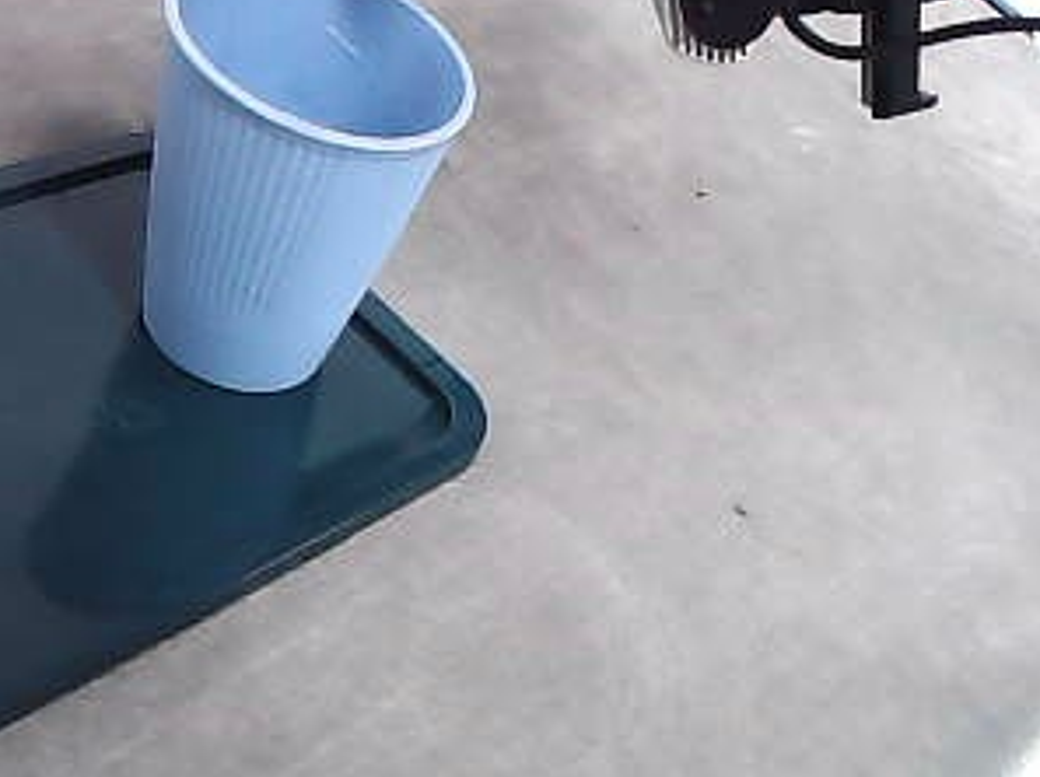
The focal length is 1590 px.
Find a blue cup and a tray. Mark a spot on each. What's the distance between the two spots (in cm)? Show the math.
Blue cup: pixel (320, 176), depth ≈ 41.0 cm
Tray: pixel (82, 502), depth ≈ 42.6 cm
Gap in the image plane ≈ 10.7 cm
Depth gap = 42.6 − 41.0 = 1.6 cm
Distance = √(gap in the image plane² + depth gap²) = √(10.7² + 1.6²) = 10.8 cm
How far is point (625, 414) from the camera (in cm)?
56.2
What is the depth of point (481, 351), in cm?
54.9
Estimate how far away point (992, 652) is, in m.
0.562
